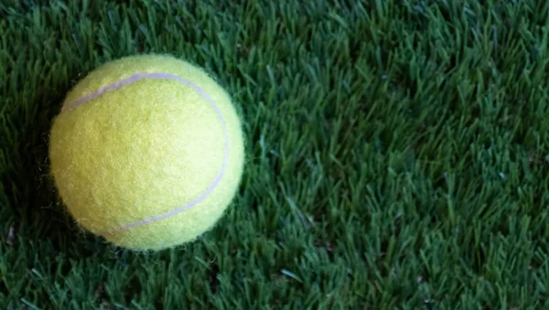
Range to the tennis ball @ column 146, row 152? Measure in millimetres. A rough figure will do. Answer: Approximately 324mm
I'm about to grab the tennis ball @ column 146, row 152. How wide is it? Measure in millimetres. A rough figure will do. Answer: Approximately 67mm
